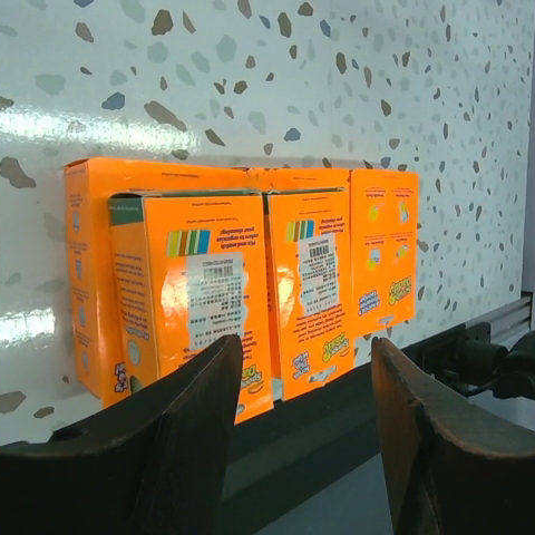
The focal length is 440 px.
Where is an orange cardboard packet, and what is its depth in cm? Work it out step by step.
Pixel: (186, 247)
Edge pixels: (120, 311), (266, 303)
Size in the image = sqrt((266 - 120)^2 + (311 - 303)^2) = 146 px
Actual size ≈ 7.8 cm
Distance from the camera = focal length * actual size / size in the image = 440 * 7.8 / 146 = 23.5 cm
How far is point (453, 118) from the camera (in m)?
0.567
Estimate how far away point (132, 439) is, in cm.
6.7
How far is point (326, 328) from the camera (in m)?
0.294
